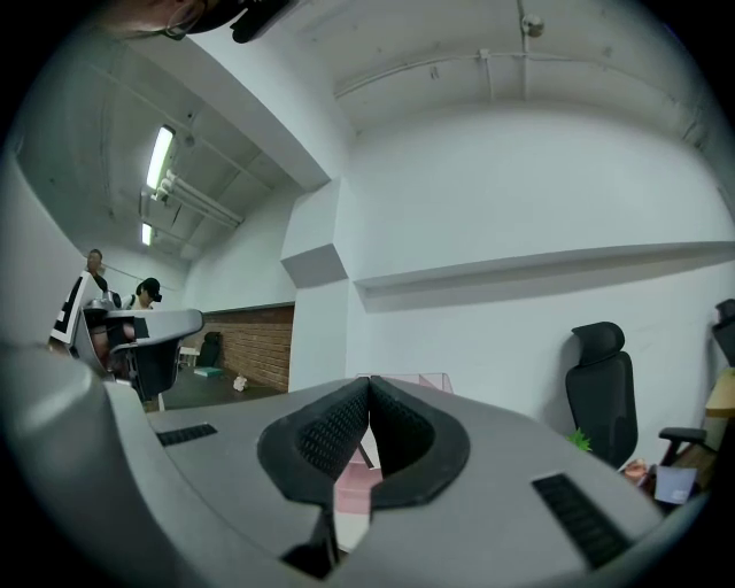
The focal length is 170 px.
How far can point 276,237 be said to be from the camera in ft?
5.090

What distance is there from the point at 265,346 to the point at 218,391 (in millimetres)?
555

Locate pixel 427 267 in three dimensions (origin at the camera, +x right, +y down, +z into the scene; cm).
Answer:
(27.1, -11.5, 76.9)

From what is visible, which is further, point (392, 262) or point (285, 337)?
point (285, 337)

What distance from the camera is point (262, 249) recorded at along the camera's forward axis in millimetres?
1618

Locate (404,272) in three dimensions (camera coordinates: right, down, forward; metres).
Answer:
(0.173, -0.093, 0.817)

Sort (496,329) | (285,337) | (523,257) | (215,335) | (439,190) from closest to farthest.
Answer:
(523,257), (496,329), (439,190), (285,337), (215,335)

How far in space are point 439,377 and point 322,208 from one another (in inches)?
41.01

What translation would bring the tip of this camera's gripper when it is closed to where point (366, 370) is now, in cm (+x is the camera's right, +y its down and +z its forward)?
(-0.4, 38.7, 81.5)

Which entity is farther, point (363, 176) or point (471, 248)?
point (363, 176)

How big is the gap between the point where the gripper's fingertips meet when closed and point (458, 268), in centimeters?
77.9

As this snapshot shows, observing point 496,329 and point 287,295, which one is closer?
point 496,329

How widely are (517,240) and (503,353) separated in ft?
1.673

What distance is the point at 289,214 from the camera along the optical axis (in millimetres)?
1563

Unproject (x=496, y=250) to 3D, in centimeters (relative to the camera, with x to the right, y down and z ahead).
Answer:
(55.6, -17.9, 64.4)

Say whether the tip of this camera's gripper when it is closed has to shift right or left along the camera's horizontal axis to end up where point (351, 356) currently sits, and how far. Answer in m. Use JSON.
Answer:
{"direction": "left", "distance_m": 0.077}

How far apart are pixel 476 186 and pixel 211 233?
4527 millimetres

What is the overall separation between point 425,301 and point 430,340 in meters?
0.203

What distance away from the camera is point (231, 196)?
209.8 centimetres

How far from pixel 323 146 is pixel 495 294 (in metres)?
1.371

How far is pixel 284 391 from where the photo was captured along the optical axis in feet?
3.854

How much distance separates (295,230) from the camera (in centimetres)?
101.6

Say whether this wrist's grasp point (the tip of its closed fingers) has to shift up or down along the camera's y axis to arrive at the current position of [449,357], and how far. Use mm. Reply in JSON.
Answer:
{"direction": "down", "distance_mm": 263}

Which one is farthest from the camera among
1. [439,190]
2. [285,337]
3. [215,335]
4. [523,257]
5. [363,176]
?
[215,335]

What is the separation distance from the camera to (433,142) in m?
0.980

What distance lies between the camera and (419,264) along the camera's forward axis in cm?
78.9

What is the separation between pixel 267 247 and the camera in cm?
158.2
